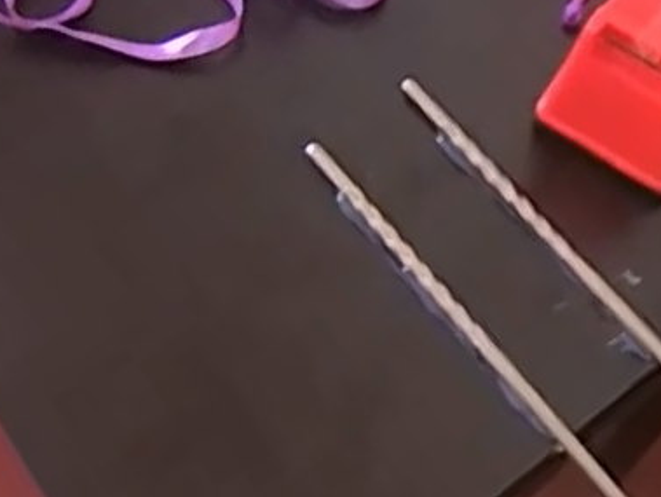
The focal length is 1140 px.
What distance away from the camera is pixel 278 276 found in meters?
0.433

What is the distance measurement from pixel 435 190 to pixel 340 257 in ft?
0.158

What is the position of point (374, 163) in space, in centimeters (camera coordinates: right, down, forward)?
(1.7, -3.4, 45.4)

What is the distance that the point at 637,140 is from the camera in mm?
413

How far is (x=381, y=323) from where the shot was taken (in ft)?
1.373

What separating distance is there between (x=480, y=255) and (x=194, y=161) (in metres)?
0.123

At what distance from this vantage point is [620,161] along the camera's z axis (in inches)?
16.86

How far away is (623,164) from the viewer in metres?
0.429

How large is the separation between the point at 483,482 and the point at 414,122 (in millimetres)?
147

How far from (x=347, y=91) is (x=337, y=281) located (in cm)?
8.7

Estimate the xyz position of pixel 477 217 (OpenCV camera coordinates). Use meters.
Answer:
(0.057, -0.012, 0.441)

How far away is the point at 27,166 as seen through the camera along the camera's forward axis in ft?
1.541

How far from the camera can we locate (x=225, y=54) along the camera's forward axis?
0.482 metres

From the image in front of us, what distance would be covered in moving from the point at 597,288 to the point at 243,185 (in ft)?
0.470

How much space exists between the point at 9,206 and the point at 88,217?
0.035 metres

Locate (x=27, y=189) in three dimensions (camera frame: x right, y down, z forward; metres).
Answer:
(-0.124, -0.024, 0.463)

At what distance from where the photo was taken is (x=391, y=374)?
0.410m

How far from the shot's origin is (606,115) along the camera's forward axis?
414 millimetres
